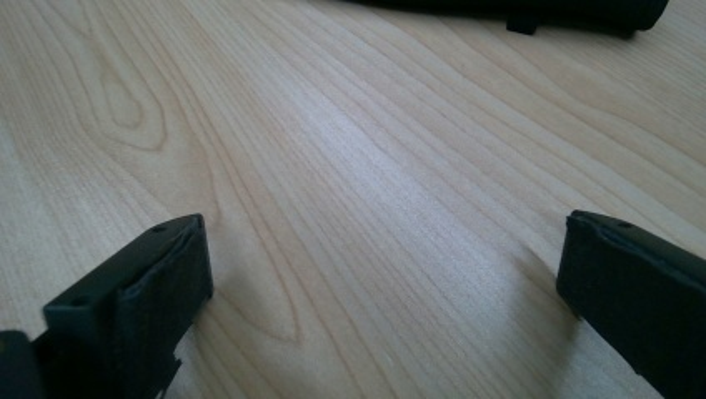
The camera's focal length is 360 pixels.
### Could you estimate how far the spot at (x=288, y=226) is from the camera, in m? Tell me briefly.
The distance between the lens and the spot at (x=288, y=226) is 0.10 m.

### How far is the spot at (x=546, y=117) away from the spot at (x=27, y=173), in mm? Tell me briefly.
A string stretched from the spot at (x=546, y=117) to the spot at (x=27, y=173) would measure 168 mm.

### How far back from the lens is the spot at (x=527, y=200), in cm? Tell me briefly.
The spot at (x=527, y=200) appears at a camera distance of 11 cm.

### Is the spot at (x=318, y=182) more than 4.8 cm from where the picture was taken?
yep

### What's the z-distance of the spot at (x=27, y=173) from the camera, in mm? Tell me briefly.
The distance from the camera to the spot at (x=27, y=173) is 110 mm.

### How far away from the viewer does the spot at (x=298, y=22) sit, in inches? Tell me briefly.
The camera is separated from the spot at (x=298, y=22) by 6 in.

